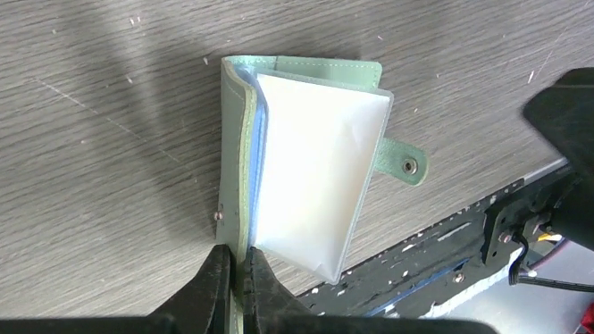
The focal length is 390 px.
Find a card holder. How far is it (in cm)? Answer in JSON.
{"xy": [305, 104], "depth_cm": 17.7}
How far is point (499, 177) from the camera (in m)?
0.323
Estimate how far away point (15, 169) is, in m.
0.157
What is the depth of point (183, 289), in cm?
9.9
